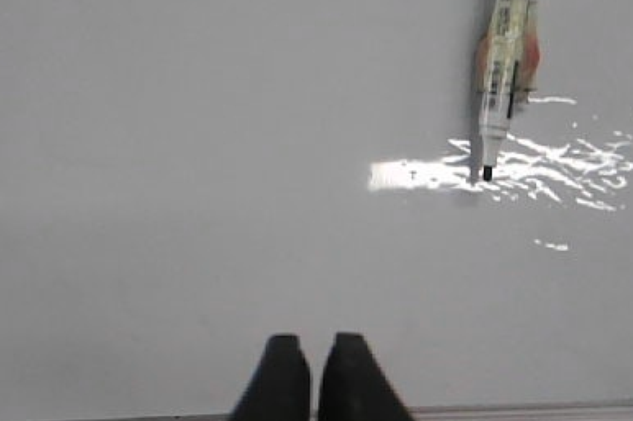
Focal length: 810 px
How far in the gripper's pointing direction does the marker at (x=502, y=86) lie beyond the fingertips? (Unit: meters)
Looks like 0.265 meters.

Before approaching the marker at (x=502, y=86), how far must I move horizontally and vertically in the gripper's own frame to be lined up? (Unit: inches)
Move the gripper 3.6 inches right and 1.0 inches down.

